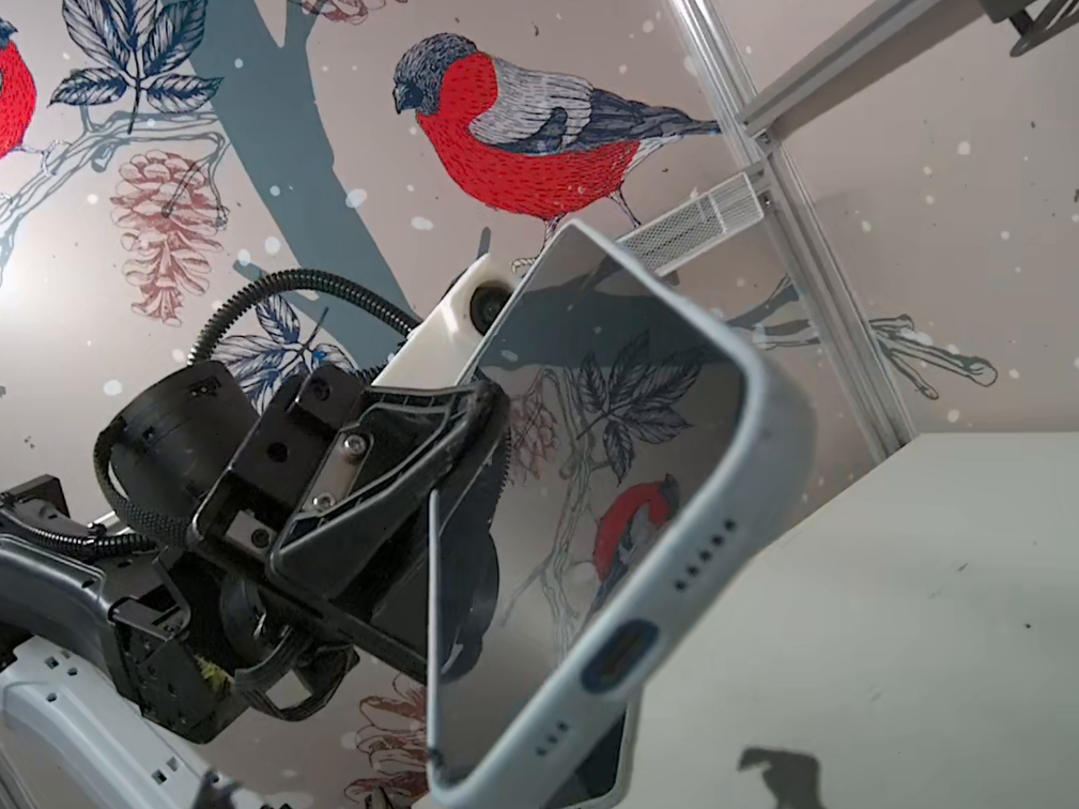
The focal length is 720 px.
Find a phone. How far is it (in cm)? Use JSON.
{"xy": [605, 533], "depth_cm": 10.3}
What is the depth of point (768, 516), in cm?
8.1
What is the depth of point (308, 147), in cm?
78.2
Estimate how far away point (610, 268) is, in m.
0.156
